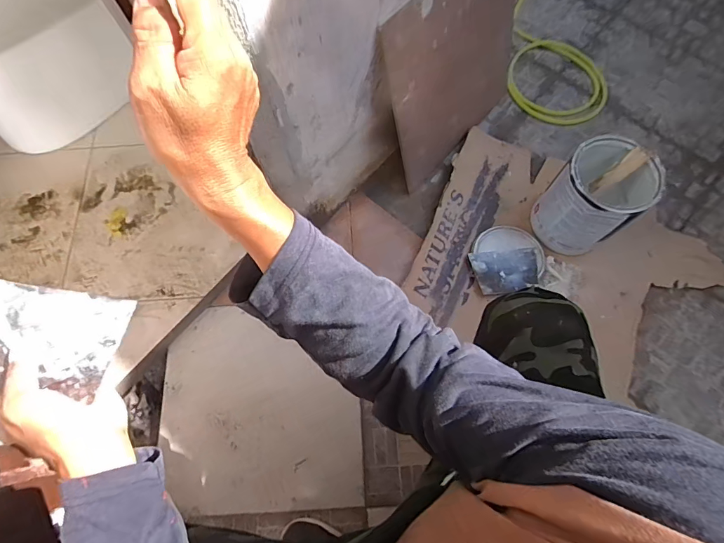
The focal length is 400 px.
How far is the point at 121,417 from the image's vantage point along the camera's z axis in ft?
1.23

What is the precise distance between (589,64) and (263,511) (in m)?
1.40

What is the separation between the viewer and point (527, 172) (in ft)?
3.33

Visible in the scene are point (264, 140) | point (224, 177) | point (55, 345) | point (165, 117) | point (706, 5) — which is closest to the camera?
point (165, 117)

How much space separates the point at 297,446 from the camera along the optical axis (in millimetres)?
800

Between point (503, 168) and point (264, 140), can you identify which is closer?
point (264, 140)

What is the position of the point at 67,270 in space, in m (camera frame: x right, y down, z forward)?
(-0.676, -0.002, 0.916)

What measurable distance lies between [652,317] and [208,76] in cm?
107.4

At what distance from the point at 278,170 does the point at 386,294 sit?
0.40 meters

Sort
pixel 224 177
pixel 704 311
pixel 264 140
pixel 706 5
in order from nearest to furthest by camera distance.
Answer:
pixel 224 177 → pixel 264 140 → pixel 704 311 → pixel 706 5

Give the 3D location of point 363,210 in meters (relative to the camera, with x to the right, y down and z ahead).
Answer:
(0.003, -0.148, 0.973)

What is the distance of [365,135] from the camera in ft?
2.67

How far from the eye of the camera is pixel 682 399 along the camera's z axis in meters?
0.99

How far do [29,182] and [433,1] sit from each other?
3.459 ft

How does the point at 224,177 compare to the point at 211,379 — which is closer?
the point at 224,177

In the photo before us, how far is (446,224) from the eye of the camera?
3.096ft

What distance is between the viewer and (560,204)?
0.83 meters

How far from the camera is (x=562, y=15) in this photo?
124.5 centimetres

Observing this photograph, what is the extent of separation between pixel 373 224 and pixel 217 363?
46.7 cm

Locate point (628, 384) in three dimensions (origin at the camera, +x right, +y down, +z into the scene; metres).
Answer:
(0.694, 0.293, 1.037)

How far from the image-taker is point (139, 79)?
0.730ft

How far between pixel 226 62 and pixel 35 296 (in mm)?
308
